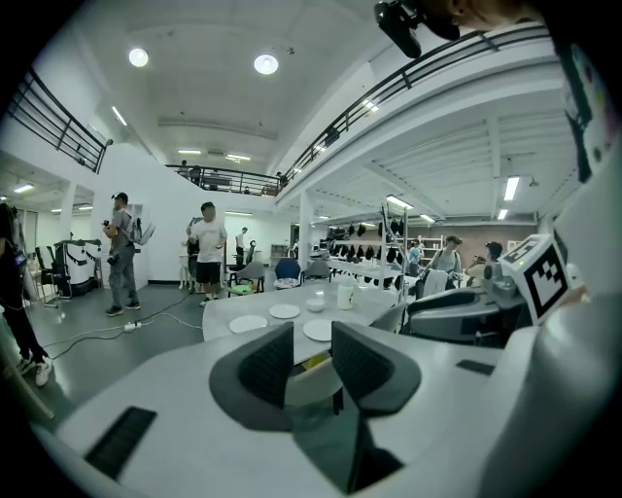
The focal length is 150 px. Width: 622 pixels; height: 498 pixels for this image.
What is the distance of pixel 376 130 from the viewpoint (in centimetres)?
145.3

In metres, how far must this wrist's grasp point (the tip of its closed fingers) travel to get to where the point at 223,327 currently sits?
0.584

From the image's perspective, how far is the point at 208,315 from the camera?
0.564m

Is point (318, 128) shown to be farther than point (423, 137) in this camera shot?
Yes

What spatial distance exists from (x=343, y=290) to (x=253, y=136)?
7.752m

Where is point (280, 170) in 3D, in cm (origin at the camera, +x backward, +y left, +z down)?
(-693.0, 156.3, -414.5)

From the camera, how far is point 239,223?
5.402 meters

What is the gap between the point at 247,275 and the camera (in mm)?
2054

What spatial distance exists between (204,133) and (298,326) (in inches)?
328.14

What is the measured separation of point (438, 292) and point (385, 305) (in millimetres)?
1244

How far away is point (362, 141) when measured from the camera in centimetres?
169.0

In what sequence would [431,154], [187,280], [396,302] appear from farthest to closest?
[187,280] > [431,154] > [396,302]

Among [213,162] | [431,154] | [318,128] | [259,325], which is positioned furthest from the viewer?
[213,162]

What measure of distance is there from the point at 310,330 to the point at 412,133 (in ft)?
6.740

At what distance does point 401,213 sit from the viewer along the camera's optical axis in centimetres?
184.7

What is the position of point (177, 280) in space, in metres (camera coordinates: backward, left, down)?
(-2.670, 3.082, 0.685)

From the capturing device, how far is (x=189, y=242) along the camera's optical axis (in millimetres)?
2297

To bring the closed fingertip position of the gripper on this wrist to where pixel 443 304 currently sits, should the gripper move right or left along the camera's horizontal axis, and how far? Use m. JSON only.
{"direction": "right", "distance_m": 0.180}

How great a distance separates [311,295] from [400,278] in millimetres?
1509

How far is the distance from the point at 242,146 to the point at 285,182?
369.6 cm

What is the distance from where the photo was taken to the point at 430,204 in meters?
3.554

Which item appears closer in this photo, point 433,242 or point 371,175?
point 371,175

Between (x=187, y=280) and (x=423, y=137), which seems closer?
(x=423, y=137)

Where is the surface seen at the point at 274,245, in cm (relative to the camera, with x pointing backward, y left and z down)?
(-609.9, 153.1, -22.9)

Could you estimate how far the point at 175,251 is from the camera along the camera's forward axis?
264.6 centimetres

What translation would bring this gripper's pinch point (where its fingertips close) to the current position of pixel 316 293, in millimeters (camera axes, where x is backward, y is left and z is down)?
(-920, -32, 251)

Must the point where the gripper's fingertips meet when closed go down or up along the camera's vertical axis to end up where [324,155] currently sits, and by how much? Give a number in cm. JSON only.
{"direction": "up", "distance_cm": 178.8}
